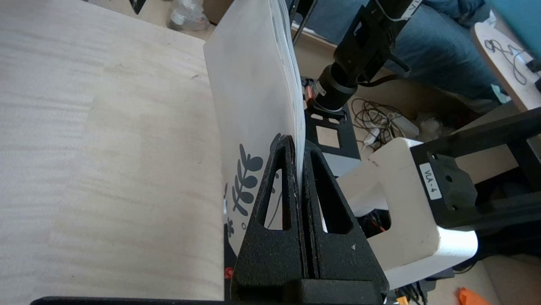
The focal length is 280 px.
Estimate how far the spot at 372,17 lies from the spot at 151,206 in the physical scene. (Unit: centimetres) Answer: roughly 44.6 centimetres
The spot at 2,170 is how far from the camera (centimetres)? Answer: It's roughly 19.8 centimetres from the lens.
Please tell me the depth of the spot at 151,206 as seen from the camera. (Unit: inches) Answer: Roughly 9.0 inches from the viewpoint.
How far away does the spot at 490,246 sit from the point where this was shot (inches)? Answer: It's roughly 52.7 inches from the lens.
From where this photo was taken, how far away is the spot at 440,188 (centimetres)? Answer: The depth is 27.2 centimetres.
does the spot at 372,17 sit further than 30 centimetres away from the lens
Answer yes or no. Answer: Yes
